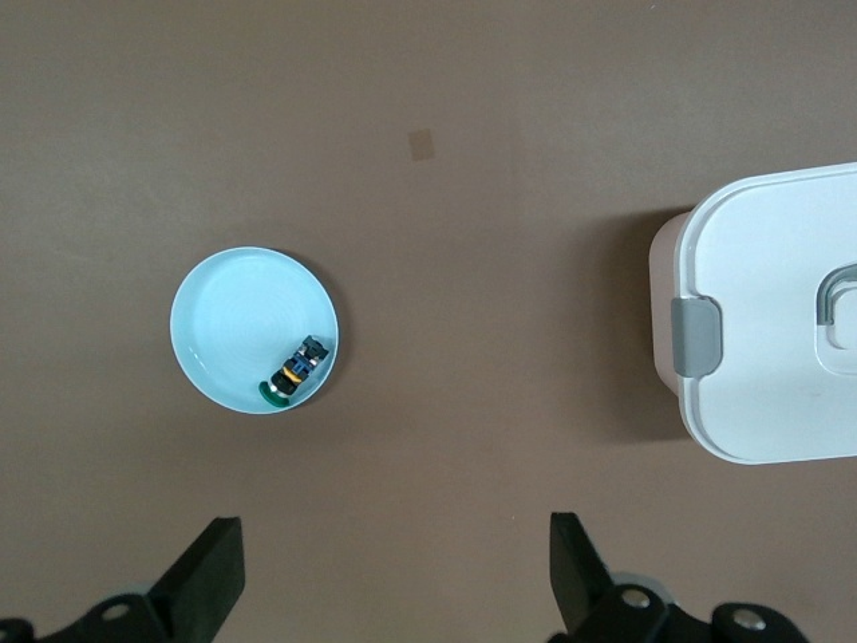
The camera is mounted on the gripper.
Report the depth value at the light blue plate at (248, 304). [cm] Roughly is fine.
57 cm
Width across the light blue plate at (248, 304), please. [cm] Roughly is fine.
19 cm
